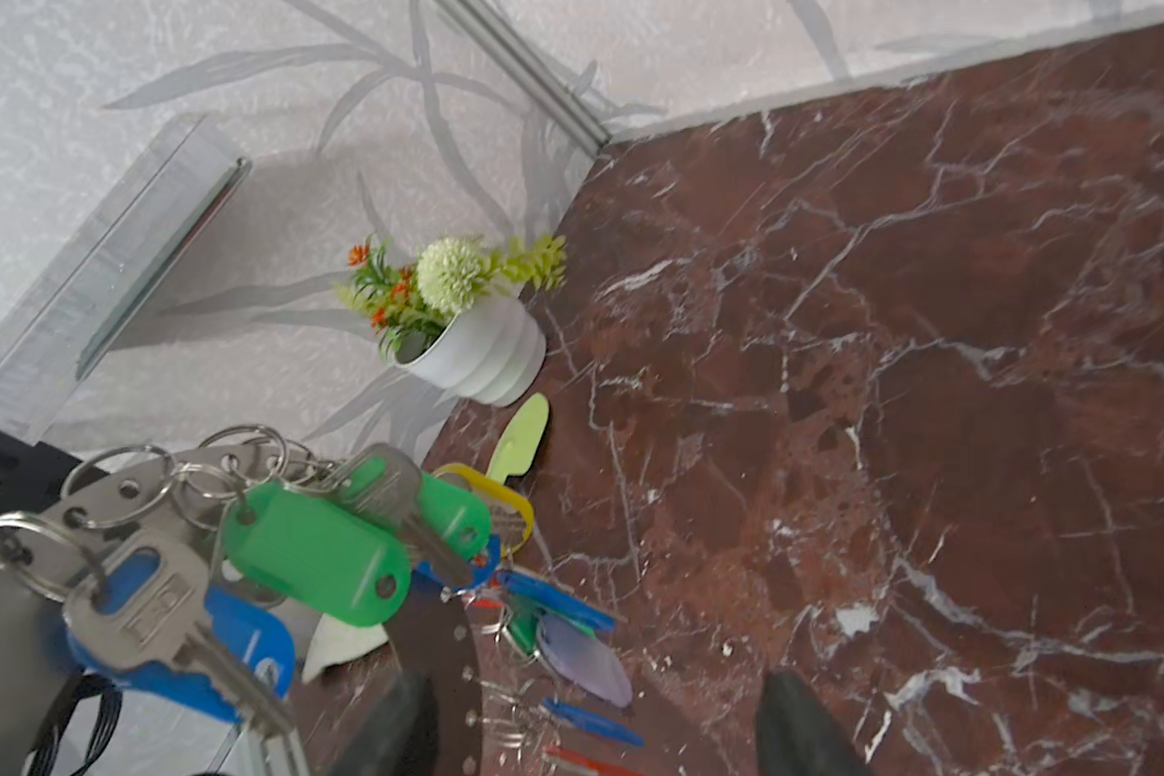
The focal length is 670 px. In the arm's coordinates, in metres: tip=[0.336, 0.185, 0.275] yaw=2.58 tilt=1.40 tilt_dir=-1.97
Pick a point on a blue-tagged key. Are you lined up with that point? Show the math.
Blue-tagged key: pixel (191, 690)
Where the gripper would land if lowered straight down: below the picture
Gap right in the picture ≈ -0.099 m
Gap up in the picture ≈ 0.024 m
Picture right, in the arm's axes = (cos(yaw), sin(yaw)) = (cos(2.58), sin(2.58)) = (-0.846, 0.533)
Picture up, in the arm's axes = (-sin(yaw), cos(yaw)) = (-0.533, -0.846)
Move = gap right · picture right + gap up · picture up = -0.099 · (-0.846, 0.533) + 0.024 · (-0.533, -0.846) = (0.071, -0.073) m
Goal = tip + move = (0.336, 0.185) + (0.071, -0.073) = (0.407, 0.112) m
Length of the move = √(0.071² + (-0.073)²) = 0.102 m
Lined up (within 0.02 m)? 0.102 ≥ 0.02, so no
